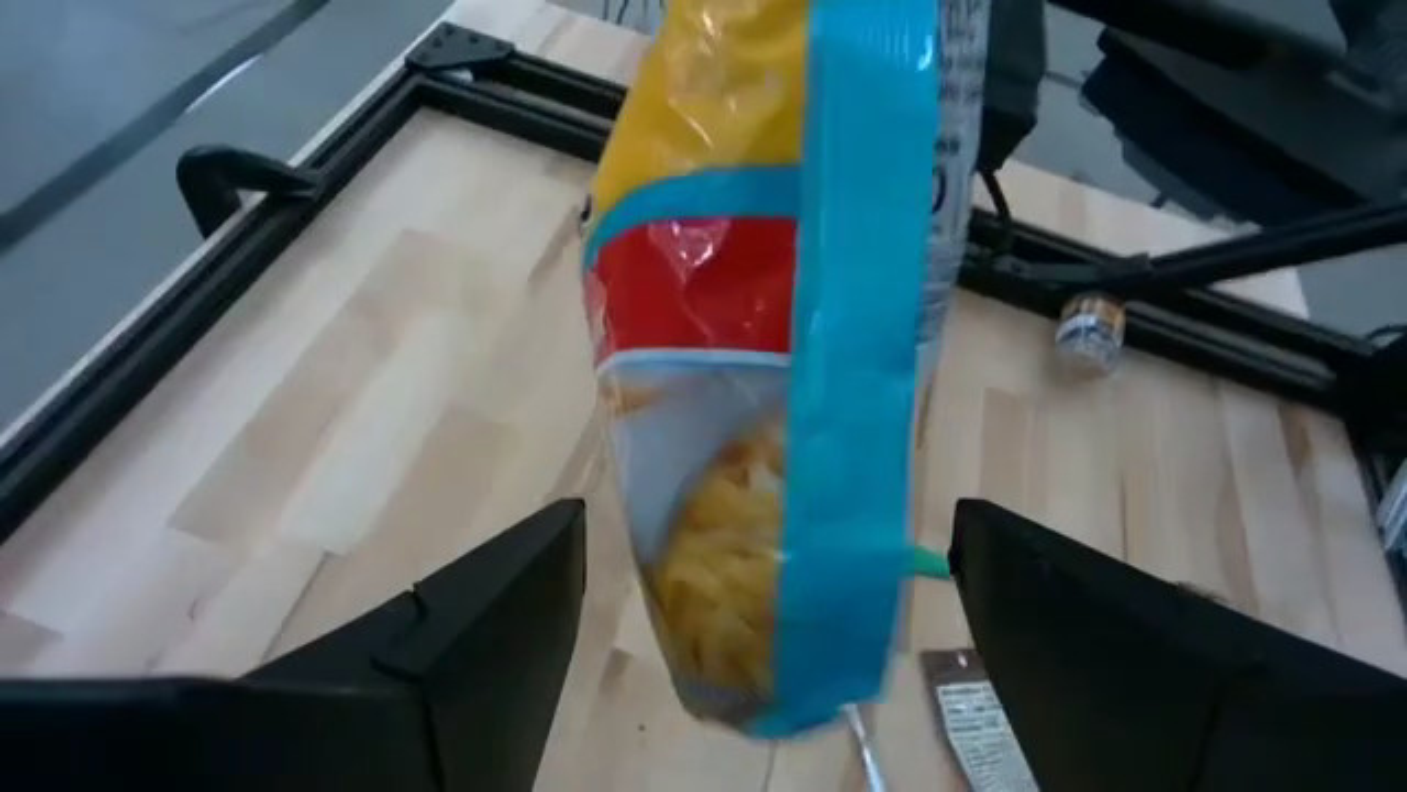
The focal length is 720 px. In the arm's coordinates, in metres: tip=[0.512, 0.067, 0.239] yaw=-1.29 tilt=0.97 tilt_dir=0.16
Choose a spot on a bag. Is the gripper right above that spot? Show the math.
Bag: at (768, 377)
Where the gripper would land: (775, 527)
Error right in the image: about -0.010 m
Error up in the image: about -0.001 m
Image right, in the arm's axes = (cos(yaw), sin(yaw)) = (cos(-1.29), sin(-1.29)) = (0.277, -0.961)
Image up, in the arm's axes = (-sin(yaw), cos(yaw)) = (0.961, 0.277)
Move = error right * image right + error up * image up = -0.010 * (0.277, -0.961) + (-0.001) * (0.961, 0.277) = (-0.004, 0.009) m
Goal = tip + move = (0.512, 0.067) + (-0.004, 0.009) = (0.508, 0.076) m
Distance to move = sqrt((-0.004)^2 + 0.009^2) = 0.010 m
Lined up (within 0.02 m)? 0.010 < 0.02, so yes
